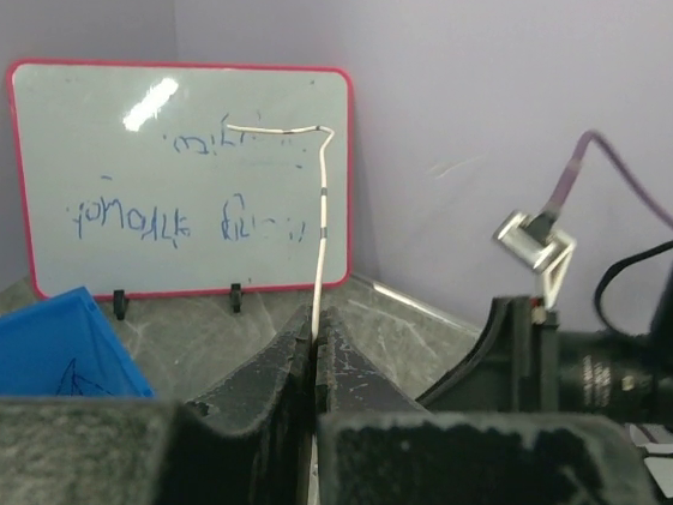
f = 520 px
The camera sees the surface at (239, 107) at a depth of 67.1 cm.
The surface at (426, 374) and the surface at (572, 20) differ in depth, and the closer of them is the surface at (572, 20).
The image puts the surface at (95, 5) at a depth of 66.9 cm.
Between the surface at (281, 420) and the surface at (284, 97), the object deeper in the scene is the surface at (284, 97).
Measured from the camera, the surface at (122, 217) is 66.8 cm away.
